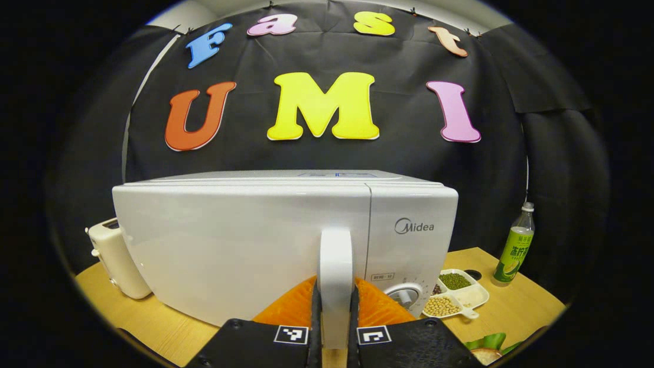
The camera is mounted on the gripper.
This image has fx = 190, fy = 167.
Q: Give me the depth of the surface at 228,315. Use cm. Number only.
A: 13.0
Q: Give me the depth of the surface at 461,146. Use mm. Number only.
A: 543
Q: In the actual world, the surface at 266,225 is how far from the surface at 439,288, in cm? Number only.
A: 35.8
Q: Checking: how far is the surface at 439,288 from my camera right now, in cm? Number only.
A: 26.6
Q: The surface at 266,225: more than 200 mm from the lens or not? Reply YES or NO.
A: NO
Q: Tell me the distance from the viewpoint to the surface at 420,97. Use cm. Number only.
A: 54.9
